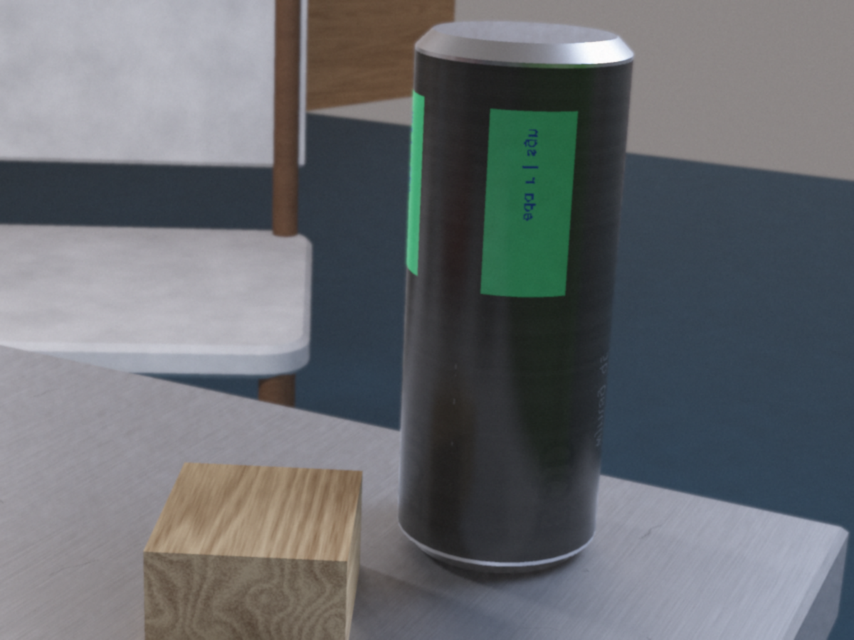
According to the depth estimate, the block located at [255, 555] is 0.33 metres from the camera.
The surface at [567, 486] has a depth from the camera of 0.38 metres.
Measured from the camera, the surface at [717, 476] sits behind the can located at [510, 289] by 1.89 metres.
